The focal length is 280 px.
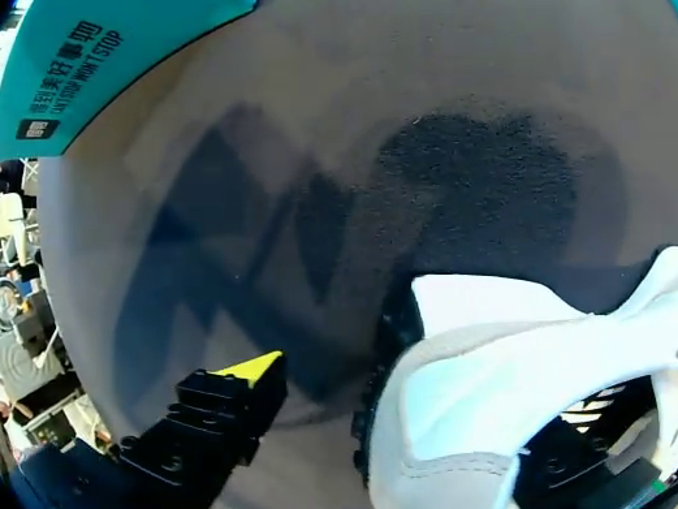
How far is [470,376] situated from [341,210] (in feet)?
0.308

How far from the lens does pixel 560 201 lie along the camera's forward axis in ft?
0.330

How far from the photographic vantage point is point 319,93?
0.120 metres

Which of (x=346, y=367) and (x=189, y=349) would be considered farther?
(x=189, y=349)

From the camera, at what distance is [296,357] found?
6.08 inches

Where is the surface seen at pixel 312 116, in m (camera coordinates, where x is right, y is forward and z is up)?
(-0.014, 0.124, 0.068)

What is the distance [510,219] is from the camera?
11.0 centimetres

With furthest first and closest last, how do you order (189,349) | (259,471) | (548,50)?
1. (259,471)
2. (189,349)
3. (548,50)

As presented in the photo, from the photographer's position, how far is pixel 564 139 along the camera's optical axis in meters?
0.093

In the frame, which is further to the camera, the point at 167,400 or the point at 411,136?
the point at 167,400

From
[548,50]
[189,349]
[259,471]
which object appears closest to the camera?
[548,50]

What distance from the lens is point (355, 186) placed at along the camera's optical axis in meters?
0.126

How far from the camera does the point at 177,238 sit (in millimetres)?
161

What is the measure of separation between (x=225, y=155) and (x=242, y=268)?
6.5 centimetres

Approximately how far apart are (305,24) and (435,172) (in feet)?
0.369

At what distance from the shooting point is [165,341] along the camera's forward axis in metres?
0.189

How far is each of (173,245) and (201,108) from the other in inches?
3.56

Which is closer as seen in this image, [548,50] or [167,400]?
[548,50]

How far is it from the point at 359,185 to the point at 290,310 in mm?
76

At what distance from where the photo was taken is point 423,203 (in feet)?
0.392

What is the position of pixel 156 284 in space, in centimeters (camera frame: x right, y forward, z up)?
(-14.0, 17.7, -2.3)

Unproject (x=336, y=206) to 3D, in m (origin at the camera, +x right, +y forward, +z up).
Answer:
(-0.001, 0.130, 0.023)

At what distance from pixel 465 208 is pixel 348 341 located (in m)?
0.091
